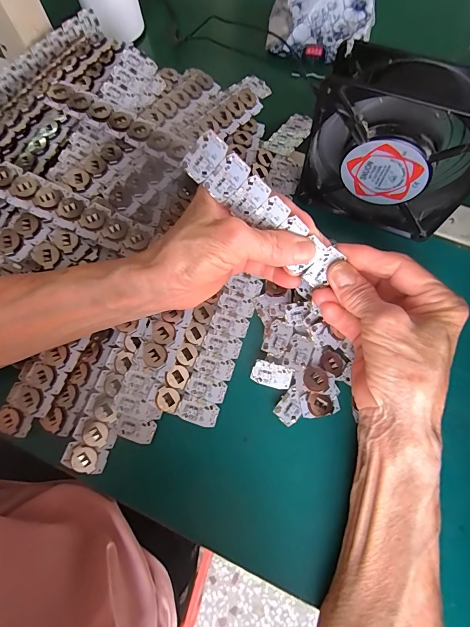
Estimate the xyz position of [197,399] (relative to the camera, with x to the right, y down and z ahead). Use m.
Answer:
(-0.029, 0.065, 0.257)

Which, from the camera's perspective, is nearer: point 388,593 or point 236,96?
point 388,593

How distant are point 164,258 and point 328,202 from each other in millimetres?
174

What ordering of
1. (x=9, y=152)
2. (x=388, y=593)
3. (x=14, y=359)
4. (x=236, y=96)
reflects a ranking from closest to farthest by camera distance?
(x=388, y=593)
(x=14, y=359)
(x=9, y=152)
(x=236, y=96)

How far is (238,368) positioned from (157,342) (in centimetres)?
6.7

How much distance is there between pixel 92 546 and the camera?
0.334 m

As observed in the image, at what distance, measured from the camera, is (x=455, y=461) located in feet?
0.800

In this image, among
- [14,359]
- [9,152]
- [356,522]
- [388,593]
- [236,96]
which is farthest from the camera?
[236,96]

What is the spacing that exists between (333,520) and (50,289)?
9.72 inches

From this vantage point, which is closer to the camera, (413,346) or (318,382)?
(413,346)

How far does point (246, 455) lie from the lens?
0.249m

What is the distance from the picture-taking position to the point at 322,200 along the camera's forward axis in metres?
0.306

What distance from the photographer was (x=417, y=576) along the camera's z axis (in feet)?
0.587

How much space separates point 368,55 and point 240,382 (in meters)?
0.241

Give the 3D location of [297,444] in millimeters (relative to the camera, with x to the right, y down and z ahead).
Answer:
(46, 96, 248)

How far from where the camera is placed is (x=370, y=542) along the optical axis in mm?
195

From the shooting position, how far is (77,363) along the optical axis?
10.33 inches

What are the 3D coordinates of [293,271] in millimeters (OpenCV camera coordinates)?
(43, -30, 246)

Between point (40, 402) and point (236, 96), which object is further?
point (236, 96)

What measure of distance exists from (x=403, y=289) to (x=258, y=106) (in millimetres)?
237

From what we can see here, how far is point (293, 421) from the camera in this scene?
0.252m

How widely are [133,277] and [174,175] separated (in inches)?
5.00

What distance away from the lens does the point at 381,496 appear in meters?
0.195
